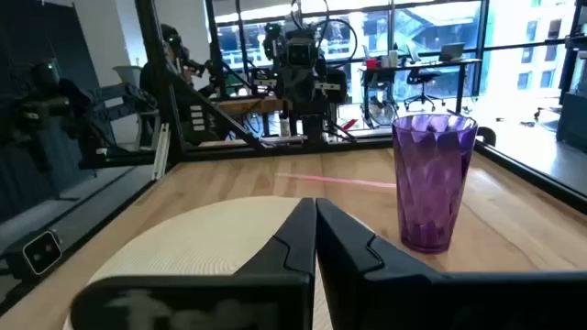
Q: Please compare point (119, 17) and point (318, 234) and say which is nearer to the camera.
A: Point (318, 234)
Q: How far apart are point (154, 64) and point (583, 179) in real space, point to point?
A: ~303.1 cm
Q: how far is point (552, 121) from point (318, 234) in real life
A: ~480.5 cm
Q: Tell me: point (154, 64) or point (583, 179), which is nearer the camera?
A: Point (154, 64)
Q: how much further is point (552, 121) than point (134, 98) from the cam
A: ~266.6 cm
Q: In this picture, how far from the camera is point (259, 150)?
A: ~77.0 cm
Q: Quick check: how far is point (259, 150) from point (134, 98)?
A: ~50.5 cm
